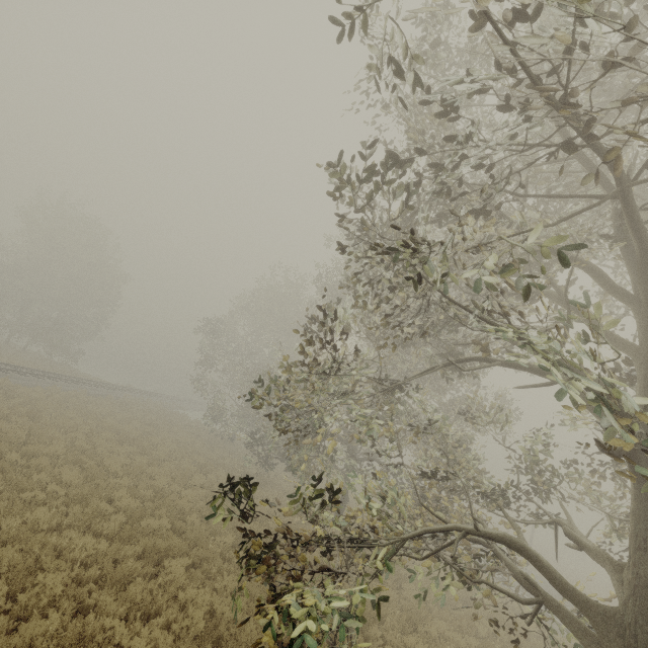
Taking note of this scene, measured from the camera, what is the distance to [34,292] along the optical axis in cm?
3425

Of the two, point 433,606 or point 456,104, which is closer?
point 456,104

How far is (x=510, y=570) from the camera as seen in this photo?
6.14 m

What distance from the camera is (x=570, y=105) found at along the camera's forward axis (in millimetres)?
3375

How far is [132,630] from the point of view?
18.3 ft

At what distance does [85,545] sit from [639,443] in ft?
35.0

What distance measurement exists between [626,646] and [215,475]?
15.7 meters

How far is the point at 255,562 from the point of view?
472cm

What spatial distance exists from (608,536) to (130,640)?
9.69 metres

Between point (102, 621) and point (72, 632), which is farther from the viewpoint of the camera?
point (102, 621)

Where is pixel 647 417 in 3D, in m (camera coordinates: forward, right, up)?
(3.10, 3.10, -0.90)

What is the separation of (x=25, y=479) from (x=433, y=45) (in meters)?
14.5

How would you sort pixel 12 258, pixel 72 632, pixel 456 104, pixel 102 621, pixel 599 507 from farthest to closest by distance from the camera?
pixel 12 258, pixel 599 507, pixel 102 621, pixel 72 632, pixel 456 104

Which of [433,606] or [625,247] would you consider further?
[433,606]

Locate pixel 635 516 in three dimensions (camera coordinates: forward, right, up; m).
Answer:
(5.16, 4.95, -3.07)

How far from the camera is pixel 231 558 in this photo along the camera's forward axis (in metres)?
9.39

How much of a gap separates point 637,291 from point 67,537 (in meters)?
13.4

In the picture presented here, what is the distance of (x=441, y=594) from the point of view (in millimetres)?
5848

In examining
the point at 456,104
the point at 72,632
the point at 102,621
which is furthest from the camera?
the point at 102,621

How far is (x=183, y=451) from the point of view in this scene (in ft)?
65.5

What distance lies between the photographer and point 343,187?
15.3ft
